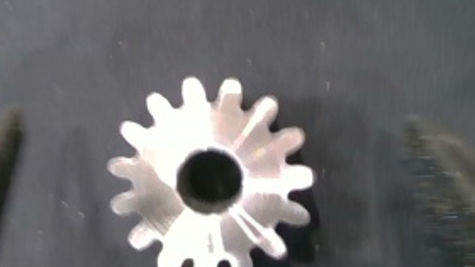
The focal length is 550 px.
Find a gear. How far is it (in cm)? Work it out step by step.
Location: (197, 187)
Opposite edges: (119, 177), (310, 184)
Apparent size = sqrt((310 - 119)^2 + (184 - 177)^2) = 191 px
Real size: about 4.7 cm
Depth = focal length * real size / apparent size = 550 * 4.7 / 191 = 13.5 cm
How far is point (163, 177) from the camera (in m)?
0.138
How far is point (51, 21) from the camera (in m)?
0.173
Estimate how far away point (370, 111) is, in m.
0.162
